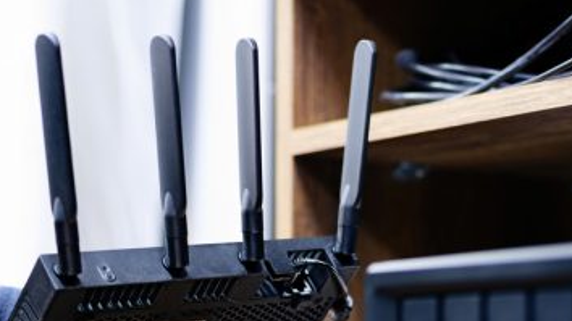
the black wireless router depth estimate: 1213 mm
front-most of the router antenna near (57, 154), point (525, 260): point (525, 260)
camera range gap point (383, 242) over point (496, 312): 542 mm
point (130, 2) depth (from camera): 1806 mm
